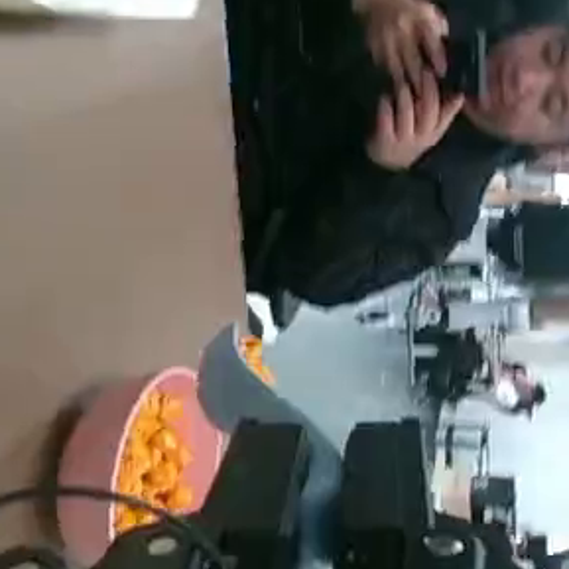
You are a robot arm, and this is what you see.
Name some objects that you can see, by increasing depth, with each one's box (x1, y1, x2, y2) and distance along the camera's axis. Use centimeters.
- pink bowl: [57, 366, 224, 567]; 41.2 cm
- orange snack: [114, 390, 193, 534]; 48.4 cm

